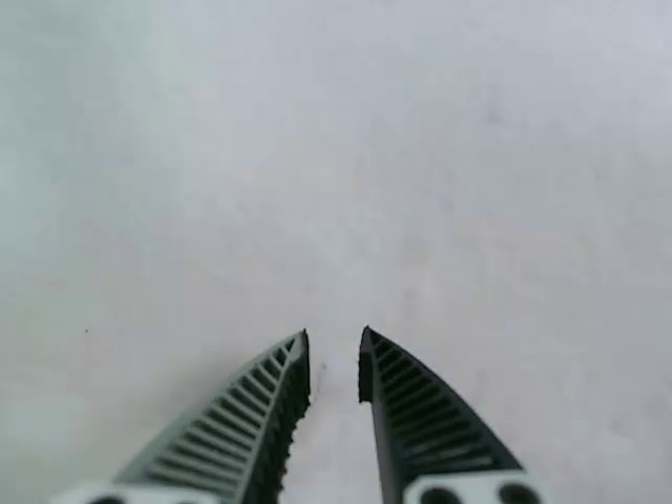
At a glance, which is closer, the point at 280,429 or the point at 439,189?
the point at 280,429

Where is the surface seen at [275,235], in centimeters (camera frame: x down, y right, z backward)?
(-0.6, -2.2, -17.0)

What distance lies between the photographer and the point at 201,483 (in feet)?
0.26

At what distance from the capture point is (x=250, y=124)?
7.01 inches

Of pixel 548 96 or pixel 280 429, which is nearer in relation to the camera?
pixel 280 429

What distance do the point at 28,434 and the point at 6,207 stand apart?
7.9 cm

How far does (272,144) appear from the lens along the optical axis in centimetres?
17.7

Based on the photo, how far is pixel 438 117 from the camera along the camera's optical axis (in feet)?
0.59

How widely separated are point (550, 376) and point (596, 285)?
0.121 feet

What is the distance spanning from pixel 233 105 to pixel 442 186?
84mm

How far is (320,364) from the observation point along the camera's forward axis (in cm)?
16.1

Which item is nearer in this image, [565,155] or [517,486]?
[517,486]

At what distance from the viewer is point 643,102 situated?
0.599ft

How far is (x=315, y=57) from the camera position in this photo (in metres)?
0.18

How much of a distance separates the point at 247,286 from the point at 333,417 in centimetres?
5.3

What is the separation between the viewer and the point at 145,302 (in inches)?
6.44

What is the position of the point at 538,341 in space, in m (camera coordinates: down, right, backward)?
(0.030, 0.070, -0.165)

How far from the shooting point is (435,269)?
0.17m

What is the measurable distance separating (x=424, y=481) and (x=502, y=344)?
97mm

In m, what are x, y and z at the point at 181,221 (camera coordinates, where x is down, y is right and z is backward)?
(-0.012, -0.056, -0.170)

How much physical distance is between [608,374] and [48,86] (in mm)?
227
